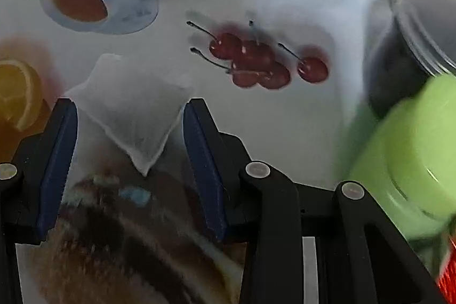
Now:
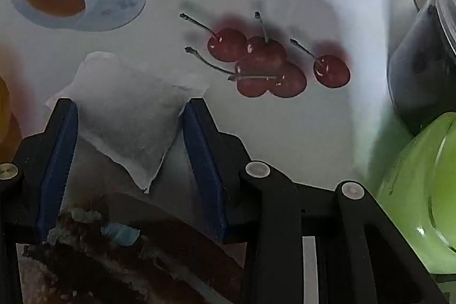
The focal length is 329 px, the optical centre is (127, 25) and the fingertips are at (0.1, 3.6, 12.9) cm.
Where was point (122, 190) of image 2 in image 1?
[130, 166]
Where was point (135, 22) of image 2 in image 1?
[149, 27]
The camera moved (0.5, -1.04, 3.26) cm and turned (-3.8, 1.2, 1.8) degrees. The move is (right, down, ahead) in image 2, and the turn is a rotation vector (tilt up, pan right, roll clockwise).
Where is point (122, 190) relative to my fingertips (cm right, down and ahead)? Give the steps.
Same point in image 1: (130, 166)
Lens distortion: too large to triangulate
Depth by eye ≈ 11.3 cm
Right of the camera ≈ -0.2 cm
Down from the camera ≈ 6.2 cm
From the fingertips = (right, down, depth) − fingertips = (-0.2, 6.2, 11.3) − (0.1, 3.6, 12.9) = (-0.3, 2.6, -1.6) cm
Is that point where the fingertips would close? no
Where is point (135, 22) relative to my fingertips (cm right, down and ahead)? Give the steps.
Same point in image 1: (149, 27)
Lens distortion: small
With the camera's turn undone = (149, 27) rotated by (3.8, -1.2, -1.8) degrees = (142, 5)
Shift in y = 5 − 22 = -17 px
Pixels from centre = 5 − 25 = -20 px
Depth = (focal length × move down − pixels from centre × move ahead) / shift = (329 × (-1.04) − (-20) × 3.26) / (-17) = (-342.16 − (-65.2)) / (-17) = -276.96 / (-17) = 16.3 cm
Right of the camera = (x − centre x) × depth / focal length = (135 − 127) × 16.3 / 329 = 0.4 cm
Down from the camera = (y − centre y) × depth / focal length = (22 − 25) × 16.3 / 329 = -0.1 cm
From the fingertips = (right, down, depth) − fingertips = (0.4, -0.1, 16.3) − (0.1, 3.6, 12.9) = (0.3, -3.7, 3.4) cm
Is that point where the fingertips would close? no
